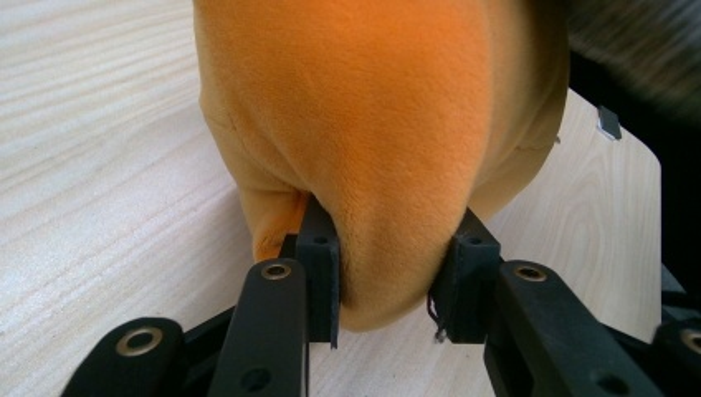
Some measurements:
Question: What's the 3D distance pixel [275, 197] to the orange plush cloth near [372, 124]?
A: 4.2 cm
B: 6.5 cm
Answer: A

Question: Which is further off, pixel [357, 146] or pixel [73, 316]?
A: pixel [73, 316]
B: pixel [357, 146]
Answer: A

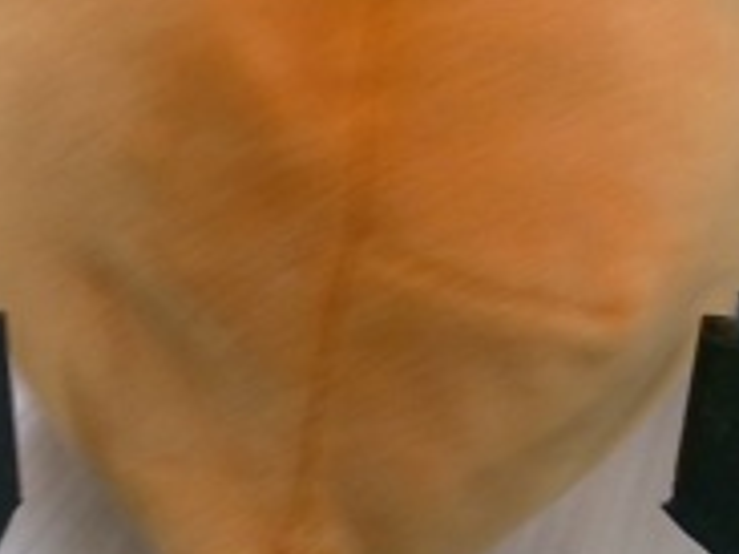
Question: What's the 3D distance the orange belly near [349, 240] to pixel [401, 361]?
A: 2.6 cm
B: 1.3 cm
Answer: B

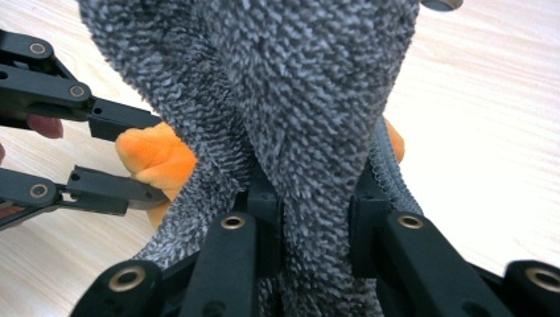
Question: What's the 3D distance pixel [21, 181] to the grey cloth near [291, 99]?
A: 10.7 cm
B: 6.5 cm
Answer: A

